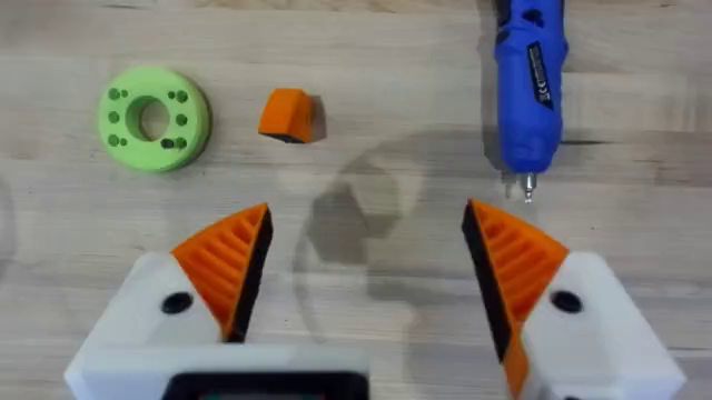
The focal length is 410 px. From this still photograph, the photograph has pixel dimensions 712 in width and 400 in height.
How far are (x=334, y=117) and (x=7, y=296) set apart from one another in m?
0.341

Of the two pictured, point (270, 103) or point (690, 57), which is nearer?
point (270, 103)

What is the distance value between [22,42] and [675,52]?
0.559 metres

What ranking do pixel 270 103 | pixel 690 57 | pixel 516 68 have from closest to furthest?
pixel 270 103 → pixel 516 68 → pixel 690 57

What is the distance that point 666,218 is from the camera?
34.3 cm

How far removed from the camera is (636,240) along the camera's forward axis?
345 mm

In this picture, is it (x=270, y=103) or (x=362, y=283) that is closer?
(x=270, y=103)

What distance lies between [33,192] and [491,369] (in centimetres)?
43.6

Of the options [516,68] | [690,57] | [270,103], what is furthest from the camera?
[690,57]

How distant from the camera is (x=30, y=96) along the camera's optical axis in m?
0.360

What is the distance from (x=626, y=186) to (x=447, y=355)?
210 millimetres

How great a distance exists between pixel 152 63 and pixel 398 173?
0.234 m

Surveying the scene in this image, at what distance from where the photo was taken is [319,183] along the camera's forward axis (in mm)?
354

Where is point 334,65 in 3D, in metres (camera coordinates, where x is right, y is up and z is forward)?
(-0.023, 0.111, 0.348)

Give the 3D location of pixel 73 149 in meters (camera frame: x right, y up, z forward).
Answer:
(-0.255, 0.040, 0.361)

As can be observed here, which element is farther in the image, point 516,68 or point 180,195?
point 180,195

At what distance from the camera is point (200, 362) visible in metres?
0.097

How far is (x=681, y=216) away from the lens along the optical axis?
13.50 inches

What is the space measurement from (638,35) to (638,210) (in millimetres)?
147

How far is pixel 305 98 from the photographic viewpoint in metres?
0.310

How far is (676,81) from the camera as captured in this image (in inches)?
13.29

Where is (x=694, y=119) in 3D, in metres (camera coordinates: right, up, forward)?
(0.278, 0.062, 0.338)

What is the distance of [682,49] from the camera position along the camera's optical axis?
1.103 feet
